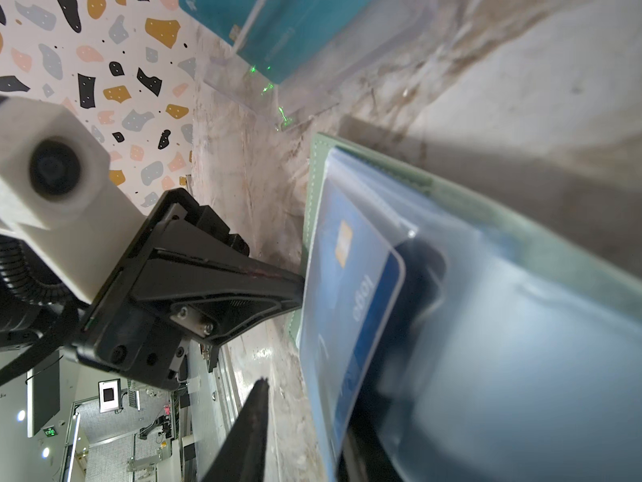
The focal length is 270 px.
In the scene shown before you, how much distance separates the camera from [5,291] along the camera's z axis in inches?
5.19

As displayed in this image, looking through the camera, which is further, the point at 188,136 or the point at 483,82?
the point at 188,136

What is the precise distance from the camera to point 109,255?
0.128 meters

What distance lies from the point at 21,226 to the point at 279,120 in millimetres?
119

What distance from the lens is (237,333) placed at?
15.8 centimetres

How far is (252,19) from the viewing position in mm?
80

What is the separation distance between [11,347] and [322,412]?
20.3 cm

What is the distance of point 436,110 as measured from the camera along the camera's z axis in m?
0.074

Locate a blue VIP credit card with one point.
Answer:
(351, 283)

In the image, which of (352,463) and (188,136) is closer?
(352,463)

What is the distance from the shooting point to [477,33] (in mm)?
65

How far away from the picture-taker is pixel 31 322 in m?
0.146

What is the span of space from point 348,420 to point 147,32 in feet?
1.991

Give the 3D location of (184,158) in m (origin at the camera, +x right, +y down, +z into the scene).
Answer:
(-0.305, -0.172, 0.578)

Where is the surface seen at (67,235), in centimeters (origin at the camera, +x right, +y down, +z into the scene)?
(-10.6, -0.2, 10.4)

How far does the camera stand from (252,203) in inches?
8.17

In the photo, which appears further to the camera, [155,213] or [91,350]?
[155,213]

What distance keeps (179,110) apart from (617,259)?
2.071 ft
